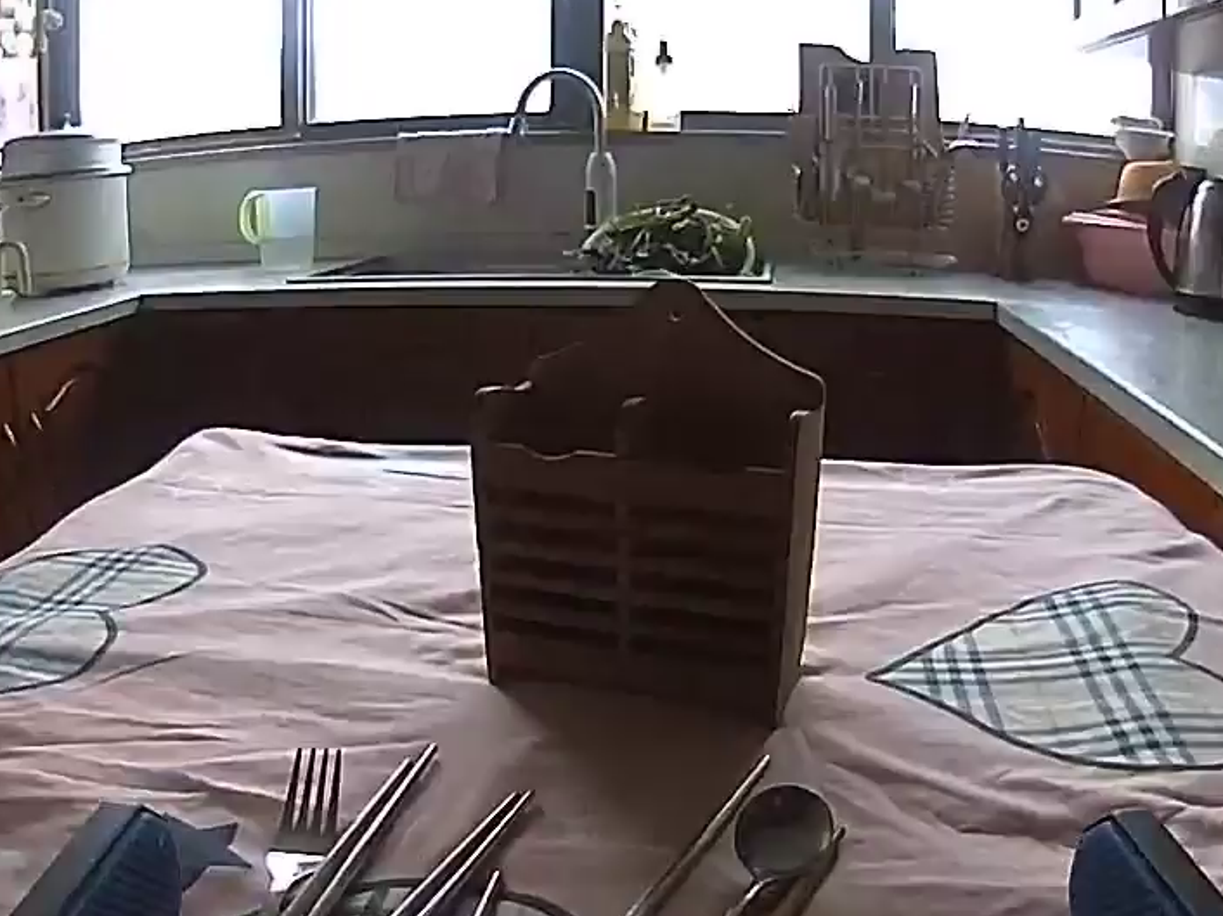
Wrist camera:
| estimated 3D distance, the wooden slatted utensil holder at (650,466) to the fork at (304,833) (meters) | 0.21 |
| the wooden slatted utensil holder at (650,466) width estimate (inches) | 6 |
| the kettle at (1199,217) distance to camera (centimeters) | 146 |
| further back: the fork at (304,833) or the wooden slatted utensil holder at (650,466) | wooden slatted utensil holder |
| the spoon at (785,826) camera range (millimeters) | 354 |
